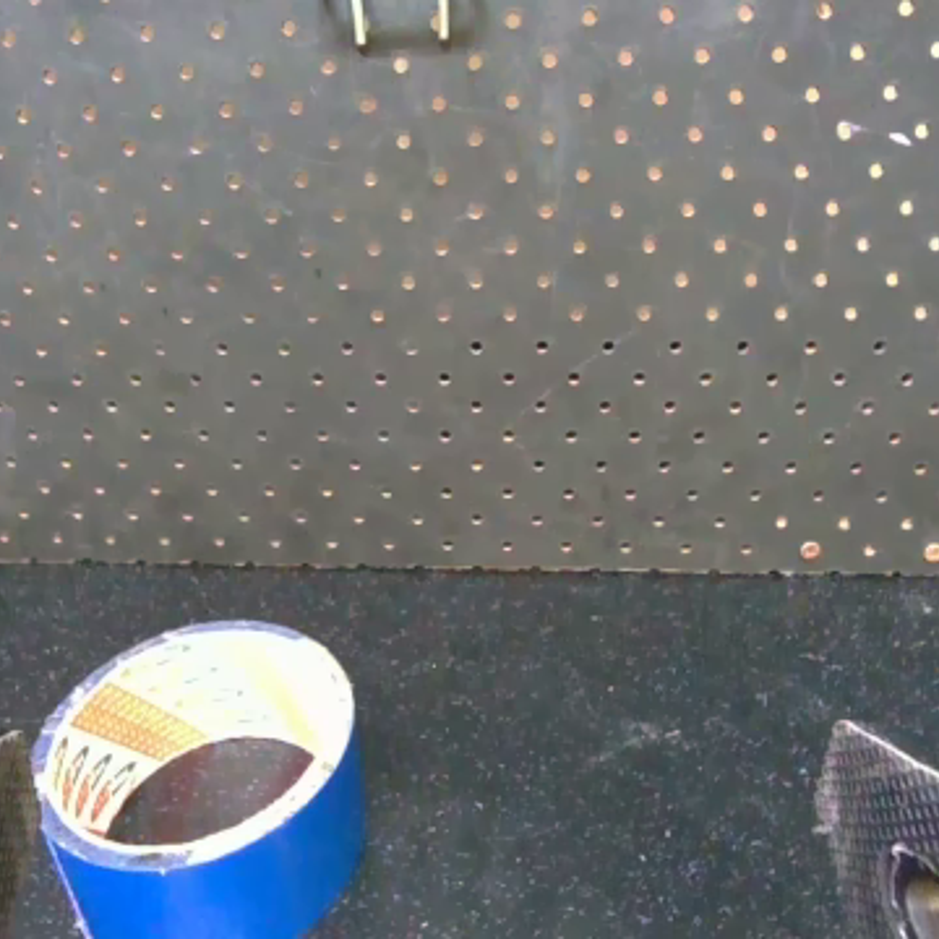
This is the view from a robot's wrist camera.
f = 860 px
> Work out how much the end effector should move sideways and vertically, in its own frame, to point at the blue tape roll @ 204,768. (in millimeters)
Left by 80 mm; down by 153 mm
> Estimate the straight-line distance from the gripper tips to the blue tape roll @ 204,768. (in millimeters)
Roughly 220 mm
